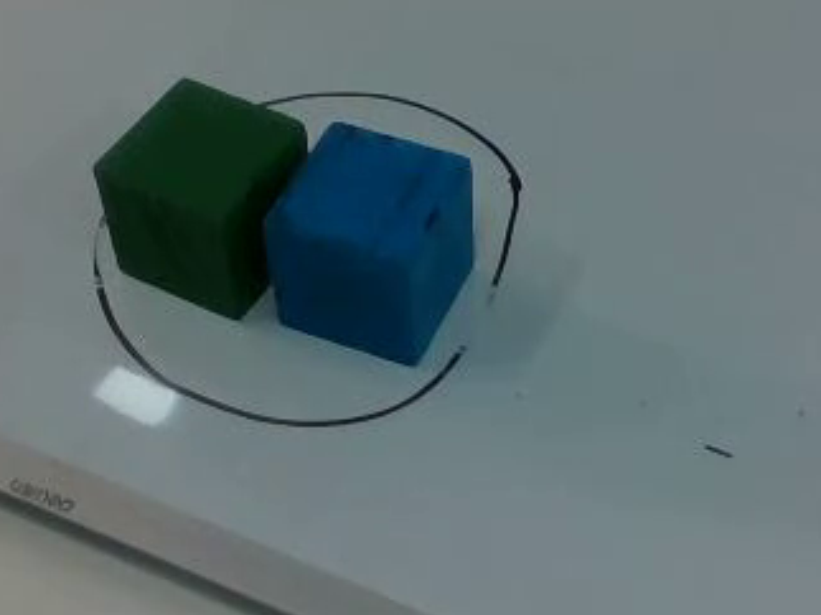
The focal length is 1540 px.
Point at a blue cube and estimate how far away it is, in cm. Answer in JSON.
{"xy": [369, 232], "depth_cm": 46.0}
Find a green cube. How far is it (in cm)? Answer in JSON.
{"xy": [189, 184], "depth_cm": 47.6}
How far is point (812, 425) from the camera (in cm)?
47.5
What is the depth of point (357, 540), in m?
0.45
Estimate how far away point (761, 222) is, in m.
0.53
